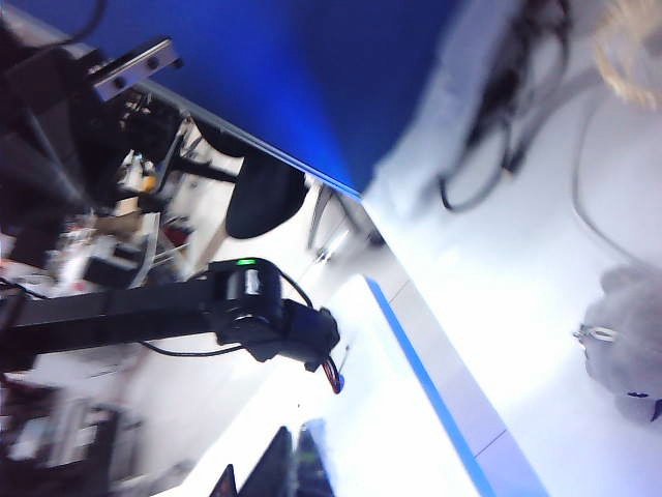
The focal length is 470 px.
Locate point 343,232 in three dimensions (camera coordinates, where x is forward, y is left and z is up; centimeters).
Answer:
(185.0, -2.8, 5.8)

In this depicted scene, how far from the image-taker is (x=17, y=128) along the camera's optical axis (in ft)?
0.699

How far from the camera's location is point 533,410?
30.7 cm

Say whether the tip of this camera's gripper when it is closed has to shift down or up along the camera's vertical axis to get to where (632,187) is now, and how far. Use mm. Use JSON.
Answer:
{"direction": "up", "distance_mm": 75}

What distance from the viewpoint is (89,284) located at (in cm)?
320.6

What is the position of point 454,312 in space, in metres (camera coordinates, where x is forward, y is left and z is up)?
(0.388, -0.097, -0.054)

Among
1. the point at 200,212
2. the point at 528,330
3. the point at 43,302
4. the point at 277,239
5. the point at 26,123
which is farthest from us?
the point at 200,212

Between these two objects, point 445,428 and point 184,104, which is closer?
point 445,428

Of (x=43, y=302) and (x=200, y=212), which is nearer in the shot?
(x=43, y=302)

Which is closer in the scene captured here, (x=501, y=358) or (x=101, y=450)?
(x=501, y=358)

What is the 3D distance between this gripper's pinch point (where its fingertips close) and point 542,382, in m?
0.261

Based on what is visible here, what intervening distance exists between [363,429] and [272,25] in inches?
15.05

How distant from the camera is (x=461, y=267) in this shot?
1.307ft

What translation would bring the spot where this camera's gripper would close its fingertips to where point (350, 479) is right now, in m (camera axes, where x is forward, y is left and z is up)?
(0.323, -0.021, -0.169)

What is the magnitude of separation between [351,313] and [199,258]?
306.3 centimetres

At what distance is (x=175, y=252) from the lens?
3.565 metres

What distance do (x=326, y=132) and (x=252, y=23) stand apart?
0.438 feet

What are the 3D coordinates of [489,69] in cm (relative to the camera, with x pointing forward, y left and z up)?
(41.9, -13.5, 15.7)

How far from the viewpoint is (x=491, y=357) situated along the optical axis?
34.6cm

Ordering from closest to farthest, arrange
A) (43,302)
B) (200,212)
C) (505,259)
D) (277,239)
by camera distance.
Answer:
1. (505,259)
2. (43,302)
3. (277,239)
4. (200,212)

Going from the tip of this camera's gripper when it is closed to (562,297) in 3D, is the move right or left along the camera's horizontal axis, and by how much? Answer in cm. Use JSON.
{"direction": "right", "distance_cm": 16.0}

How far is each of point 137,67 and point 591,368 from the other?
0.309 m

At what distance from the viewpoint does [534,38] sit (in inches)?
16.26

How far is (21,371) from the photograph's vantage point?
1.511 feet

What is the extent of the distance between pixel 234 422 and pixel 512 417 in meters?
0.410

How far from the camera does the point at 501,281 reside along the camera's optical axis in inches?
14.24

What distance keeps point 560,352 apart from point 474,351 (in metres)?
0.068
